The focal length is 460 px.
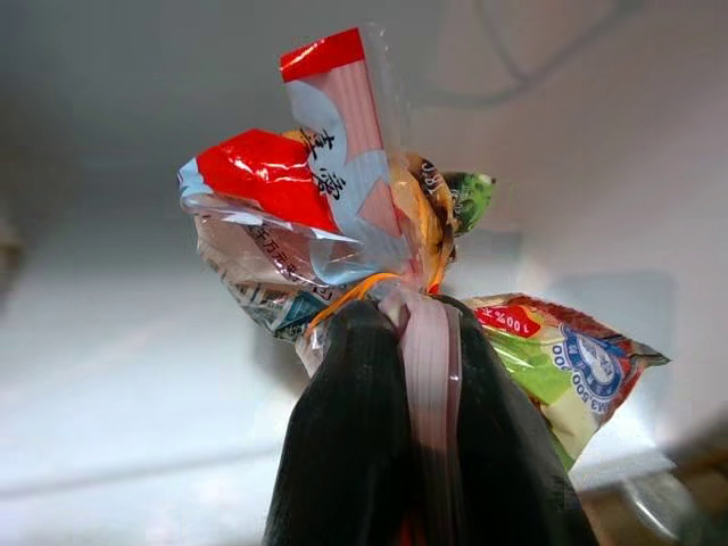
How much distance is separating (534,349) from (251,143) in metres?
0.08

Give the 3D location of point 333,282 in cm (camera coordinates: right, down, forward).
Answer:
(-0.7, 0.4, 11.1)

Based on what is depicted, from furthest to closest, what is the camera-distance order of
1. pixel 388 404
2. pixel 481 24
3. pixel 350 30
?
pixel 481 24, pixel 350 30, pixel 388 404

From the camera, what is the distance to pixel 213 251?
0.369ft

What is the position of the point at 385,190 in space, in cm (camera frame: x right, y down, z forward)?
(0.5, -1.6, 9.6)

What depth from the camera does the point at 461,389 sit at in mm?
65

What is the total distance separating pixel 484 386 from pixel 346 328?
24mm

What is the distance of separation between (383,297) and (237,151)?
4.8cm

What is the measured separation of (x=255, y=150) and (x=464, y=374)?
0.227 feet

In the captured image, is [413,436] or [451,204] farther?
[451,204]

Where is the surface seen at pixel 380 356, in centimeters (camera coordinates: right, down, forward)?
(0.3, 1.4, 6.9)

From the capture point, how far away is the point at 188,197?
10.5cm

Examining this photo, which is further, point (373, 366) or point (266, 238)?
point (266, 238)

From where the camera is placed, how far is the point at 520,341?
0.321 ft

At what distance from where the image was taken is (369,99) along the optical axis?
0.290ft

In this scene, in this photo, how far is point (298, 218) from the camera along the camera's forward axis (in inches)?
4.14

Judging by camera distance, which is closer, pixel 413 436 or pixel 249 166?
pixel 413 436

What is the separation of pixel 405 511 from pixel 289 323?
65mm

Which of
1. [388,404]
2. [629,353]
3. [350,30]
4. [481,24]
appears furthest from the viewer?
[481,24]

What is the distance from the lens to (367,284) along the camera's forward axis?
10.5 centimetres

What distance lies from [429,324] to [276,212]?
0.05 m

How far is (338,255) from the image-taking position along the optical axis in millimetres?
109

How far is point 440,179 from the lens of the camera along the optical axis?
114 mm
